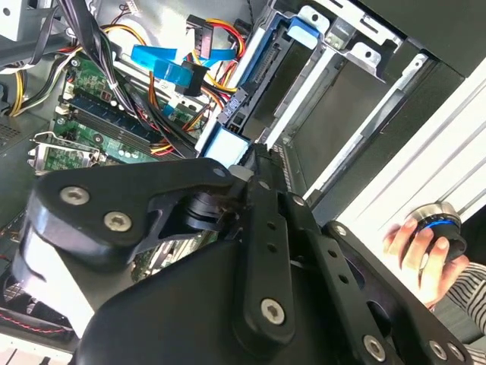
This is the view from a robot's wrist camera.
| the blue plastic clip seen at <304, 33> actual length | 1.7 cm |
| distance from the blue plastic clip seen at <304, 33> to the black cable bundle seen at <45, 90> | 29.1 cm |
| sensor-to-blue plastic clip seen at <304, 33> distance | 15.6 cm |
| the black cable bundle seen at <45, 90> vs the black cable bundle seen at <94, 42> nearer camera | the black cable bundle seen at <94, 42> |
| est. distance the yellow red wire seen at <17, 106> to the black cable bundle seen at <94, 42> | 15.2 cm |
